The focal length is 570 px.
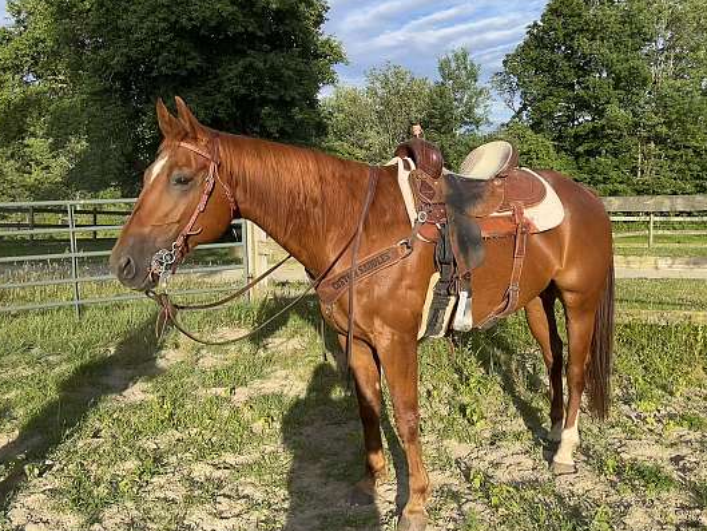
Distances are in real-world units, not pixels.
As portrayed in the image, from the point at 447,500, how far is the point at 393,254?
149cm

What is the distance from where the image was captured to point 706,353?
5002 millimetres

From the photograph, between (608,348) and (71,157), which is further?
(71,157)

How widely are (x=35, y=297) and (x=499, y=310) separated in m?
6.38

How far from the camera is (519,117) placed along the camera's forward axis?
3298cm

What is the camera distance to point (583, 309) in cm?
385

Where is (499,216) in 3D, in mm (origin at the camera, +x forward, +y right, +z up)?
(3370, 870, 295)

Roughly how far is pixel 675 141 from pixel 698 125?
1342 mm

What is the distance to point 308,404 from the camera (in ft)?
15.1

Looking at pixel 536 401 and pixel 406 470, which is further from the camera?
pixel 536 401

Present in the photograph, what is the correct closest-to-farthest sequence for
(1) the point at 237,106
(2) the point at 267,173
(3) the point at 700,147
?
(2) the point at 267,173, (1) the point at 237,106, (3) the point at 700,147

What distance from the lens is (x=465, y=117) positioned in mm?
42548

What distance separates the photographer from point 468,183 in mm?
3325

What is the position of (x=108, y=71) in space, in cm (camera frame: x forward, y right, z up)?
(1674, -715, 566)

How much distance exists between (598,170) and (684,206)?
84.9 ft

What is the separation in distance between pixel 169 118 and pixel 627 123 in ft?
101

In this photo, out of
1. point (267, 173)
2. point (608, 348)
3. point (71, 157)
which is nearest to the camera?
point (267, 173)

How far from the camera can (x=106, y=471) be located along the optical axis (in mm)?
3646

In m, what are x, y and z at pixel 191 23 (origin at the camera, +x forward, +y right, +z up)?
(15.40, -4.35, 6.52)

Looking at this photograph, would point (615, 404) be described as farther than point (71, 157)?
No

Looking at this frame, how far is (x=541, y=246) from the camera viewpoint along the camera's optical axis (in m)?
3.55

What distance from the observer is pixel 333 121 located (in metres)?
22.3

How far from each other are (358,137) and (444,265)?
41.3 metres
